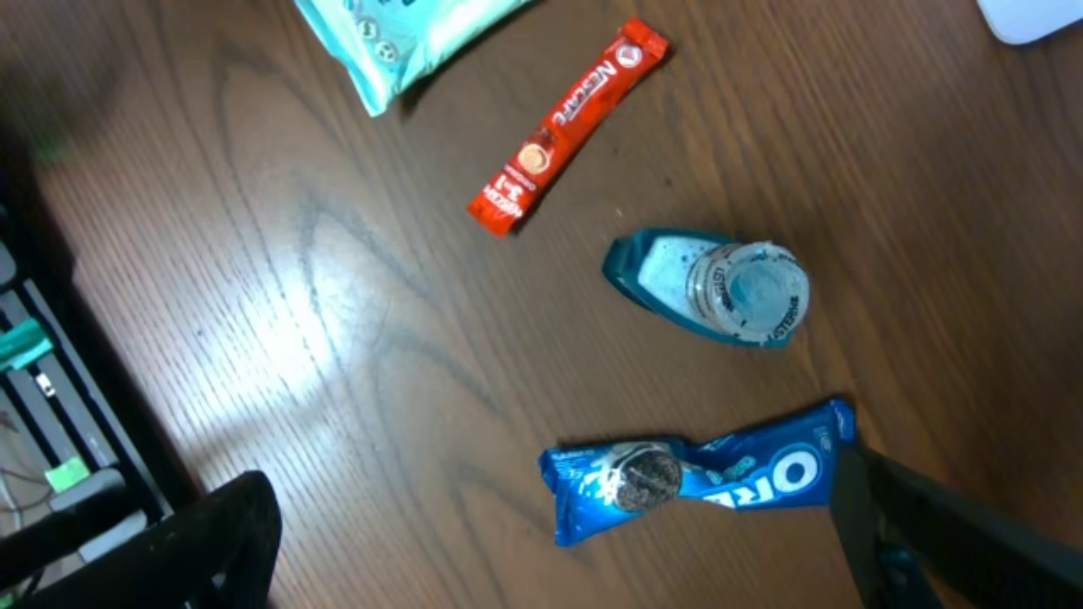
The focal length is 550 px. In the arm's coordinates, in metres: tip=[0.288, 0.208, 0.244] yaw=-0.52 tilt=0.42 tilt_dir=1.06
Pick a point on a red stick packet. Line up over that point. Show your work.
Red stick packet: pixel (513, 192)
Where the gripper would land: (540, 353)
Gap right in the picture ≈ -0.017 m
Gap up in the picture ≈ 0.098 m
Picture right, in the arm's axes = (cos(yaw), sin(yaw)) = (cos(-0.52), sin(-0.52)) = (0.868, -0.497)
Picture up, in the arm's axes = (-sin(yaw), cos(yaw)) = (0.497, 0.868)
Move = gap right · picture right + gap up · picture up = -0.017 · (0.868, -0.497) + 0.098 · (0.497, 0.868) = (0.034, 0.094) m
Target = tip + move = (0.288, 0.208) + (0.034, 0.094) = (0.322, 0.302) m
Length of the move = √(0.034² + 0.094²) = 0.100 m
Lined up before the move (within 0.02 m)? 0.100 ≥ 0.02, so no
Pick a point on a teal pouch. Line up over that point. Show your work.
Teal pouch: pixel (393, 39)
Where the gripper would land: (540, 353)
Gap right in the picture ≈ -0.085 m
Gap up in the picture ≈ 0.181 m
Picture right, in the arm's axes = (cos(yaw), sin(yaw)) = (cos(-0.52), sin(-0.52)) = (0.868, -0.497)
Picture up, in the arm's axes = (-sin(yaw), cos(yaw)) = (0.497, 0.868)
Move = gap right · picture right + gap up · picture up = -0.085 · (0.868, -0.497) + 0.181 · (0.497, 0.868) = (0.016, 0.199) m
Target = tip + move = (0.288, 0.208) + (0.016, 0.199) = (0.304, 0.407) m
Length of the move = √(0.016² + 0.199²) = 0.200 m
Lined up before the move (within 0.02 m)? 0.200 ≥ 0.02, so no
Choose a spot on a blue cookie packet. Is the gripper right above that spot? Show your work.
Blue cookie packet: pixel (762, 467)
Where the gripper would land: (540, 353)
Gap right in the picture ≈ 0.127 m
Gap up in the picture ≈ -0.061 m
Picture right, in the arm's axes = (cos(yaw), sin(yaw)) = (cos(-0.52), sin(-0.52)) = (0.868, -0.497)
Picture up, in the arm's axes = (-sin(yaw), cos(yaw)) = (0.497, 0.868)
Move = gap right · picture right + gap up · picture up = 0.127 · (0.868, -0.497) + (-0.061) · (0.497, 0.868) = (0.080, -0.116) m
Target = tip + move = (0.288, 0.208) + (0.080, -0.116) = (0.368, 0.092) m
Length of the move = √(0.080² + (-0.116)²) = 0.141 m
Lined up (within 0.02 m)? 0.141 ≥ 0.02, so no
